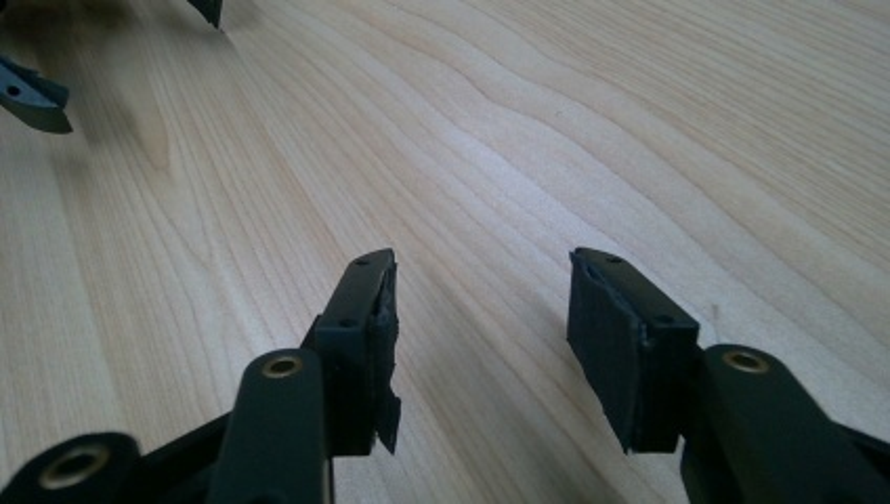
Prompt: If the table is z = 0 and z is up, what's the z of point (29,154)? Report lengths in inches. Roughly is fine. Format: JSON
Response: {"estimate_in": 0}

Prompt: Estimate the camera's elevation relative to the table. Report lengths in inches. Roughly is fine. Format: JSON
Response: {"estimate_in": 5}

